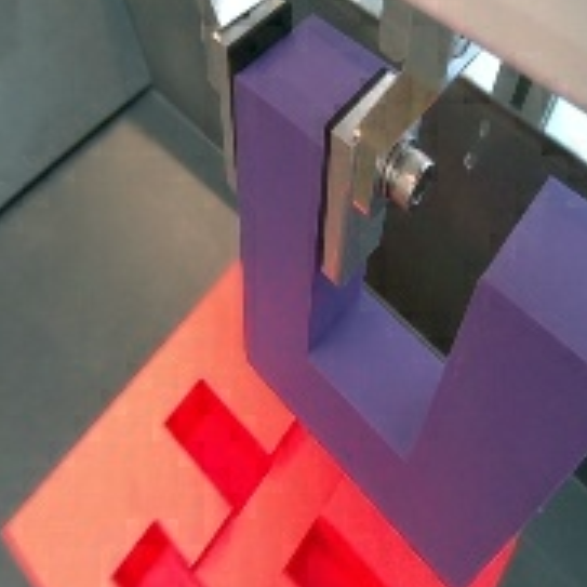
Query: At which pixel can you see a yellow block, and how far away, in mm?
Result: Not in this picture
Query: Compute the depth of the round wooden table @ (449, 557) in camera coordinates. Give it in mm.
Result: Not visible
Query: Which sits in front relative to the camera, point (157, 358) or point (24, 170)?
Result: Point (157, 358)
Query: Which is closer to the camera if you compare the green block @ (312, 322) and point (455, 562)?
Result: Not in frame
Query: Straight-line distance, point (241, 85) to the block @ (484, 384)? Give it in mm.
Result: 81 millimeters
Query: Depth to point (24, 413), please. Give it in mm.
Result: 373 millimeters
